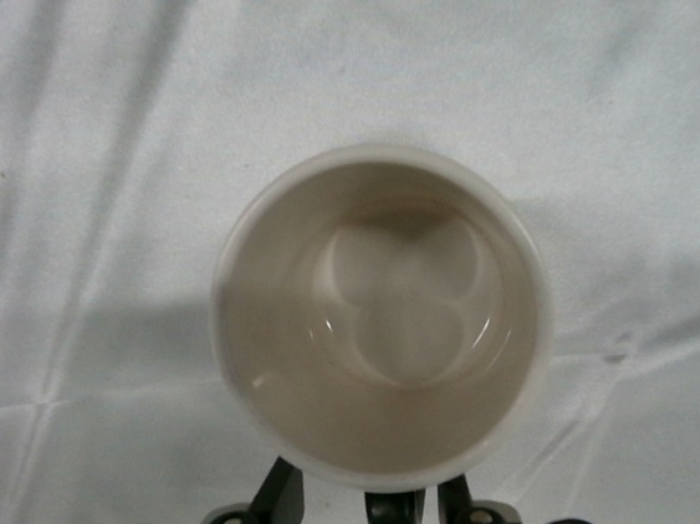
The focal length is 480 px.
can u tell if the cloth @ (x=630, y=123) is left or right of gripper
right

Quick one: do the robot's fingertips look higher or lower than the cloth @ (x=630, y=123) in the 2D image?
lower

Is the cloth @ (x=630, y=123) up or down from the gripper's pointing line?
up

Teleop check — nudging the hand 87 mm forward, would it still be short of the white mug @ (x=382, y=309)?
no

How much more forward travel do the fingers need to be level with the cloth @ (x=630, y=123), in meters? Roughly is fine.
0.05 m

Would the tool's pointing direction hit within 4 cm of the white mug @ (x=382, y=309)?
no

